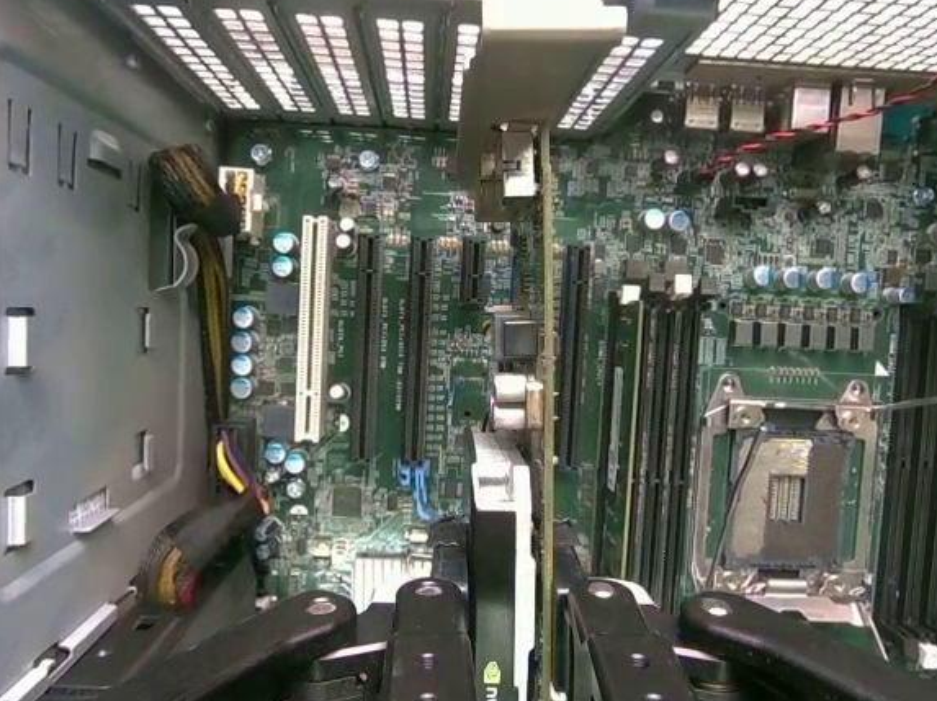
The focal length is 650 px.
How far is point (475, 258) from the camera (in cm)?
25.5
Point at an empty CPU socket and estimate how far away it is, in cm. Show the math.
Position in the image: (784, 495)
Opposite edges: (781, 581), (790, 393)
Size in pixels = sqrt((790 - 781)^2 + (581 - 393)^2) = 188 px
Physical size ≈ 8.0 cm
Depth = focal length * physical size / size in pixels = 650 * 8.0 / 188 = 27.7 cm
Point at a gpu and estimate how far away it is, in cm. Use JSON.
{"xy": [501, 520], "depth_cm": 12.3}
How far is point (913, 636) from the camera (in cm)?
26.6
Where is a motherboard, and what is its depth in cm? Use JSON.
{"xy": [434, 275], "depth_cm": 25.7}
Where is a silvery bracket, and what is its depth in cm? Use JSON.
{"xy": [538, 31], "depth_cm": 9.1}
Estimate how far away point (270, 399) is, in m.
0.255
